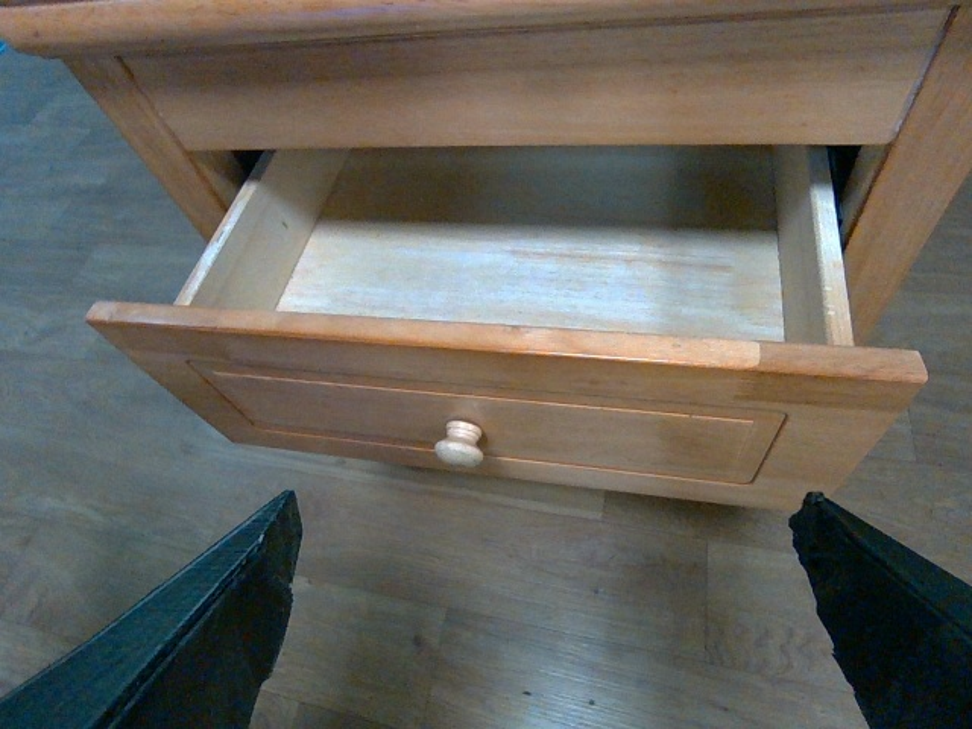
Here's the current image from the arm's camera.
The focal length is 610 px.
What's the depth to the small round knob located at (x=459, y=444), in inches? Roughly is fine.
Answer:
About 12in.
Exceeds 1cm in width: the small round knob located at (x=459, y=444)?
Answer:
Yes.
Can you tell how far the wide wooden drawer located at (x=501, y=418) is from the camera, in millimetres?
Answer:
About 294mm.
